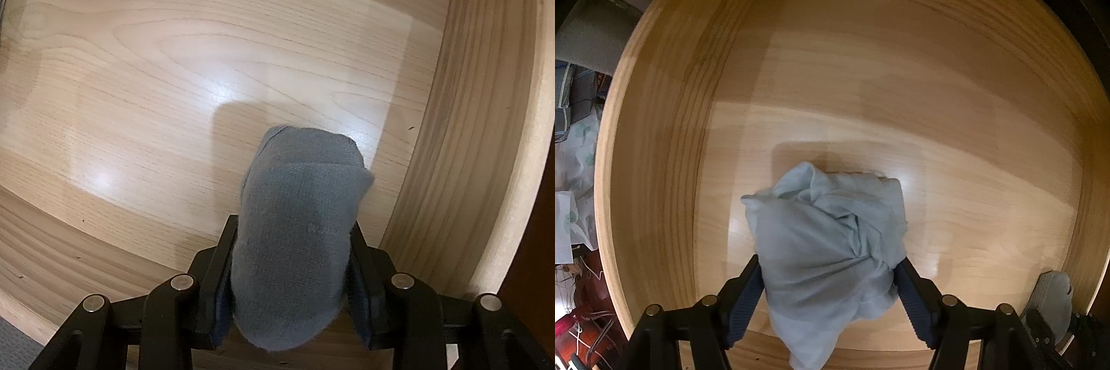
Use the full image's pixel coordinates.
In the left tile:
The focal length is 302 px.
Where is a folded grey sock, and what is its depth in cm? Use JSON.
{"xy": [298, 240], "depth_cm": 8.5}
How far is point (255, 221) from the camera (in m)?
0.087
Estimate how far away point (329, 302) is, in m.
0.083
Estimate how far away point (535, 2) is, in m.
0.081
